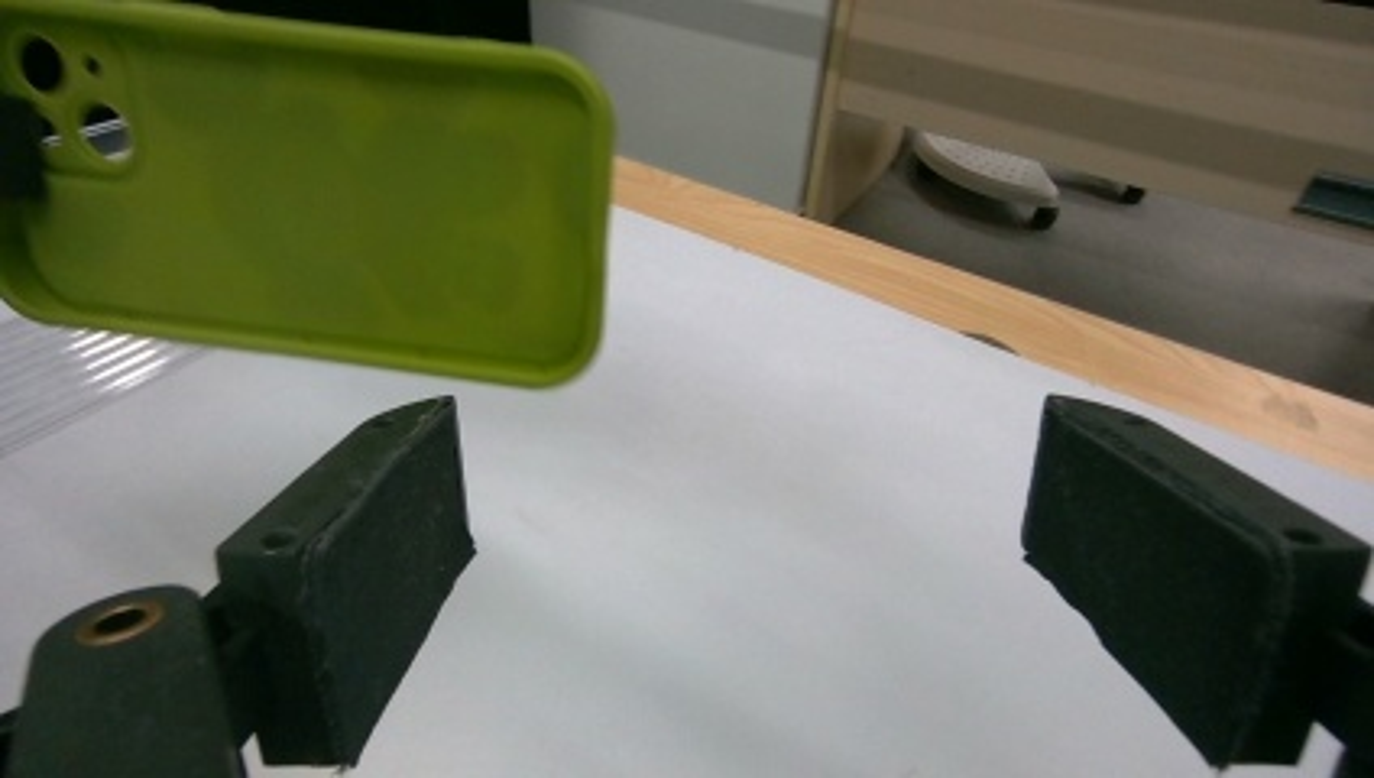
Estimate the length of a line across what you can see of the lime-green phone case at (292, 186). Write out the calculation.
Physical size ≈ 13.3 cm
Edges: (47, 156), (604, 224)
Size in the image = √((604 − 47)² + (224 − 156)²) = 561 px
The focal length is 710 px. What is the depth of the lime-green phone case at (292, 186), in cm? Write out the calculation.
Distance = focal length × physical size ÷ size in the image = 710 × 13.3 ÷ 561 = 16.8 cm
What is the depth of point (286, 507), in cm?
6.9
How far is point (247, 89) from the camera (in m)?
0.157
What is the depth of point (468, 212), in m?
0.160
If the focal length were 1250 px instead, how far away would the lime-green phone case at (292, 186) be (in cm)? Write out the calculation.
Distance = focal length × physical size ÷ size in the image = 1250 × 13.3 ÷ 561 = 29.6 cm
